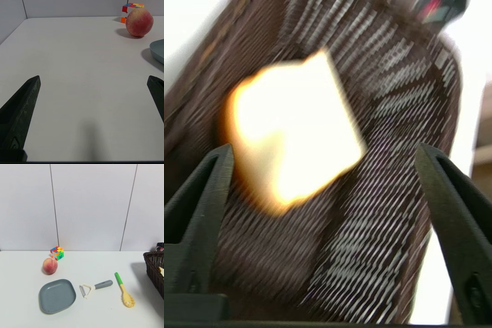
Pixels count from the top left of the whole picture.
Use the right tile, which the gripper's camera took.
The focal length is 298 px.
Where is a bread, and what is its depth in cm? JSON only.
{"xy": [290, 132], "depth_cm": 24.1}
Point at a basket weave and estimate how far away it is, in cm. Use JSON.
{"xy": [377, 219], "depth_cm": 26.4}
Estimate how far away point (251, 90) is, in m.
0.219
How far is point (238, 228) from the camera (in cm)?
26.4
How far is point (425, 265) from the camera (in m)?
0.380
